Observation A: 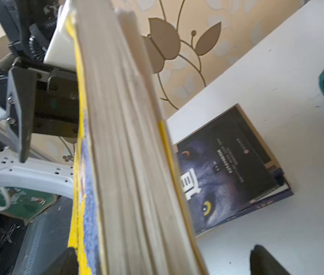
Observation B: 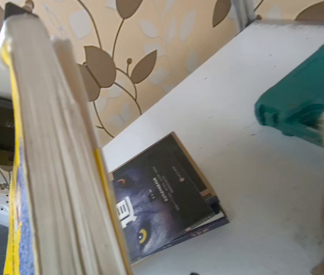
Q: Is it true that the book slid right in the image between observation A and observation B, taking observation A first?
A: no
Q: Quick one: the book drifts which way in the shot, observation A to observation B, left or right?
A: left
